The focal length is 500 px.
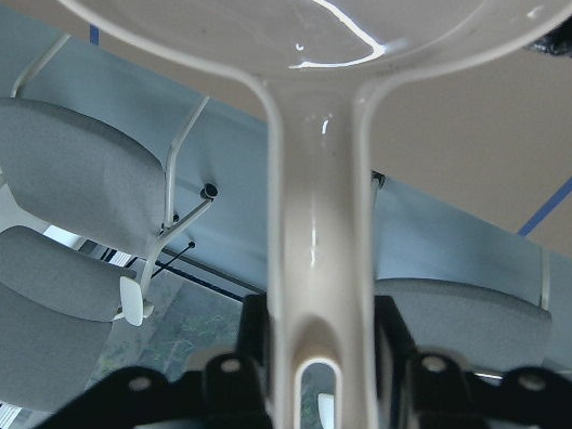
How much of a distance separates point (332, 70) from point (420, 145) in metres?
0.336

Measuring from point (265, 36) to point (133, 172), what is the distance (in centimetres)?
103.1

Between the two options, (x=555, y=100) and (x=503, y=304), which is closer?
(x=555, y=100)

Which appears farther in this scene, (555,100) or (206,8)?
(555,100)

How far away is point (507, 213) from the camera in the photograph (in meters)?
0.489

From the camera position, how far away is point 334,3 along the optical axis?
200 millimetres

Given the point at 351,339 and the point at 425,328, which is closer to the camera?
the point at 351,339

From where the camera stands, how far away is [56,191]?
4.235 ft

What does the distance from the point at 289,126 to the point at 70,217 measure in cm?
133.5

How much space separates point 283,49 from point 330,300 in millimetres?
103

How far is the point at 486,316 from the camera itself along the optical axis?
1.043 meters

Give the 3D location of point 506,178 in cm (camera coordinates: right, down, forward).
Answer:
(20.3, -3.4, 46.3)

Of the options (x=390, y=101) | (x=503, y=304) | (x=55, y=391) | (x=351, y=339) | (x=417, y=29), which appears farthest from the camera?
(x=55, y=391)

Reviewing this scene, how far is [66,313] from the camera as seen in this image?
1.360 metres

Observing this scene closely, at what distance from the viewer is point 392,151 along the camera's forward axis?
48.2cm

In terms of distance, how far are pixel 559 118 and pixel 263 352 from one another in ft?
1.248

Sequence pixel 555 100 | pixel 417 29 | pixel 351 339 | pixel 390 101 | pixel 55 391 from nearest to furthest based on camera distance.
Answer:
1. pixel 351 339
2. pixel 417 29
3. pixel 555 100
4. pixel 390 101
5. pixel 55 391

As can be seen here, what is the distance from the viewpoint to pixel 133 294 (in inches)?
49.55

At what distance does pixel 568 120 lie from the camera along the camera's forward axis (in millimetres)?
406

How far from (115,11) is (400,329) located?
14.2 cm

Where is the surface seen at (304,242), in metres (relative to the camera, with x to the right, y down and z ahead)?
(0.005, 0.008, 0.144)

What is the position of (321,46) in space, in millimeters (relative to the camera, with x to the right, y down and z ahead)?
(14, -66, 195)

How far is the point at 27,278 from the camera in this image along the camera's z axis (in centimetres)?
134.0
